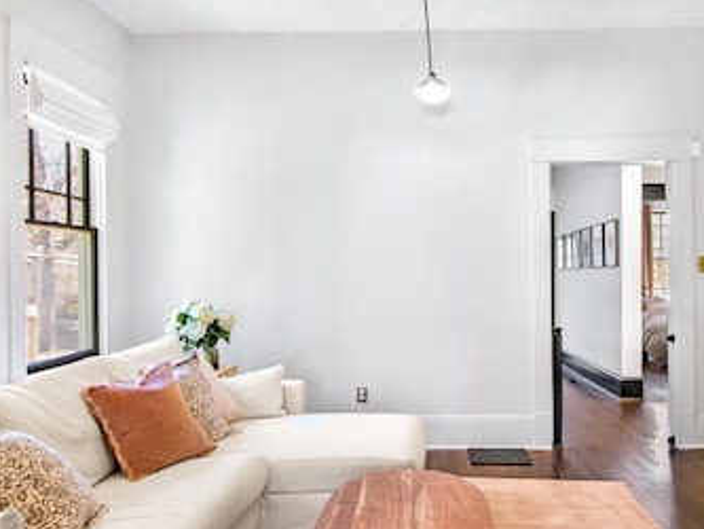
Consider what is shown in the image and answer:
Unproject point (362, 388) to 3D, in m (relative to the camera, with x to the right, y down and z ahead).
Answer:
(0.09, 0.90, 4.22)

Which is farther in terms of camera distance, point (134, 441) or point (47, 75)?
point (47, 75)

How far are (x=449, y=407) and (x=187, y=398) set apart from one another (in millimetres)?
2004

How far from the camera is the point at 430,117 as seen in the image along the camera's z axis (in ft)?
13.8

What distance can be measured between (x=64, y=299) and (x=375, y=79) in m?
2.53

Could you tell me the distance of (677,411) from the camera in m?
3.93

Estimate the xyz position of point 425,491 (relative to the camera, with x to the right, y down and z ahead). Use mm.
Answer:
(270, 815, 2033)

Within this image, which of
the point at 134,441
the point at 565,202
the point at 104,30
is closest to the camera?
the point at 134,441

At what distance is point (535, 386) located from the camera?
160 inches

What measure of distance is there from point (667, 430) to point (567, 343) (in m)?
3.38

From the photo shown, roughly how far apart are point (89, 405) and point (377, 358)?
2121mm

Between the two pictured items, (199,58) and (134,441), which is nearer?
(134,441)

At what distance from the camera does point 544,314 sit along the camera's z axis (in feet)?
13.3

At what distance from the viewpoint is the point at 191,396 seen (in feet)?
9.43

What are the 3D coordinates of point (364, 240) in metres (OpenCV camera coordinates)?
(0.11, -0.17, 4.26)

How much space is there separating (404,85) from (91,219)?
7.69 feet

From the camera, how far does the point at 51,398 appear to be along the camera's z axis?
238 cm

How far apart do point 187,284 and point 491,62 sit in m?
2.71

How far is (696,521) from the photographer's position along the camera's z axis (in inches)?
107

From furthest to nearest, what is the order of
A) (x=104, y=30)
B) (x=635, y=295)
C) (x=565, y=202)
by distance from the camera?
(x=565, y=202)
(x=635, y=295)
(x=104, y=30)

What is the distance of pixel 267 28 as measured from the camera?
14.2 feet

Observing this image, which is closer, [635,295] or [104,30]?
[104,30]

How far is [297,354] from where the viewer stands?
428cm
